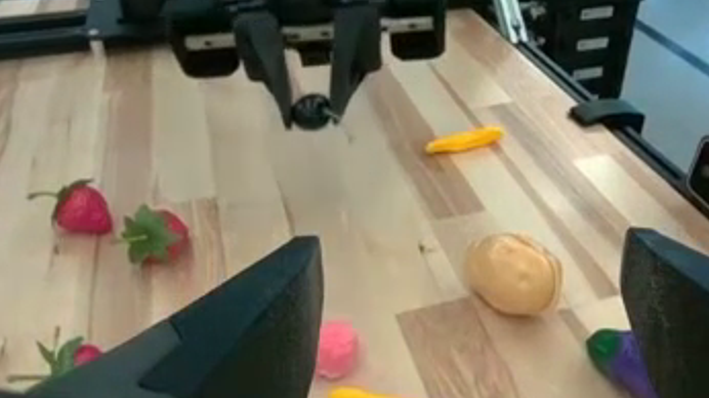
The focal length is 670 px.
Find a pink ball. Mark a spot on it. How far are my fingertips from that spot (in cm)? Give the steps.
Where the fingertips would meet: pixel (470, 262), depth: about 11.0 cm
Pink ball: pixel (341, 345), depth: about 33.7 cm
Ahead = object depth - fingertip depth = 33.7 - 11.0 = 22.7 cm
Right of the fingertips: about -4.4 cm
Down from the fingertips: about 8.2 cm
Distance = sqrt(ahead^2 + right^2 + down^2) = sqrt(22.7^2 + (-4.4)^2 + 8.2^2) = 24.5 cm
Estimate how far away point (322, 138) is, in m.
0.542
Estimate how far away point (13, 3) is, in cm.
76.7
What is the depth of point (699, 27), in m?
3.037
